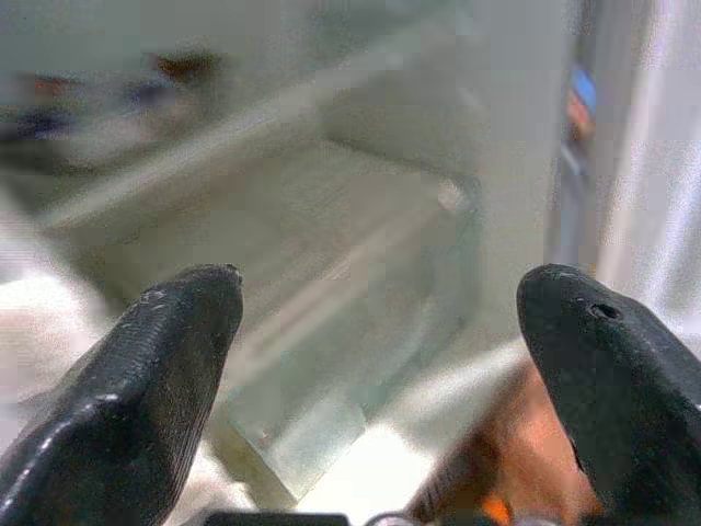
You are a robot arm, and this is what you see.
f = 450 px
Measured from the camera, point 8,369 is 148 mm away.
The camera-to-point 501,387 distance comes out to 590 mm.
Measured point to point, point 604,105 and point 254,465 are 449 mm apart.
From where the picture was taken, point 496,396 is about 582 mm away.
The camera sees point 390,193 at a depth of 503 mm.
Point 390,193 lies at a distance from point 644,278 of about 263 mm.
